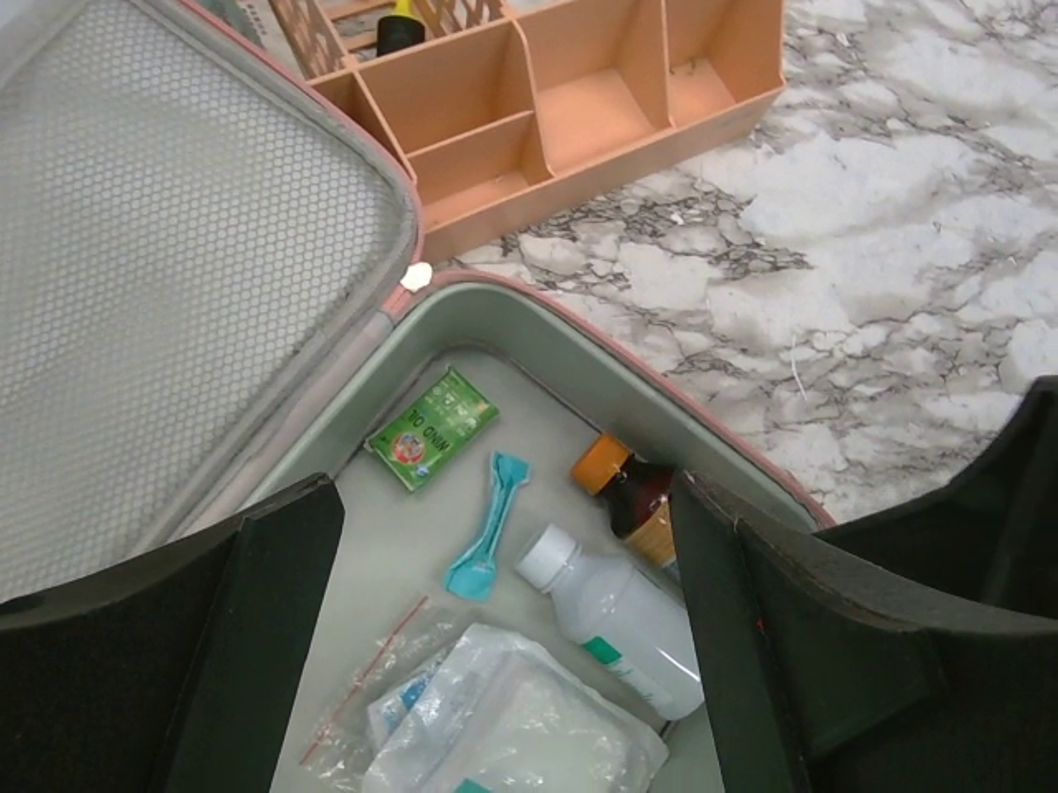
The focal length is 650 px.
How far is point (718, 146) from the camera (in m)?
0.41
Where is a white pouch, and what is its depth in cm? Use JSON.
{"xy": [501, 719], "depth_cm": 26.8}
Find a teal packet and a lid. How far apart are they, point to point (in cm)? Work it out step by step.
Teal packet: pixel (417, 445), depth ≈ 30.4 cm
Lid: pixel (600, 463), depth ≈ 30.6 cm
Difference across the image ≈ 8.7 cm
Depth difference = 30.6 - 30.4 = 0.2 cm
Total distance = sqrt(difference across the image^2 + depth difference^2) = sqrt(8.7^2 + 0.2^2) = 8.7 cm
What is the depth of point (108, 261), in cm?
23.8
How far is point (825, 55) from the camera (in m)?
0.45
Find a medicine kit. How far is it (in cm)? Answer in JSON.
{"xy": [237, 354], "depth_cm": 23.9}
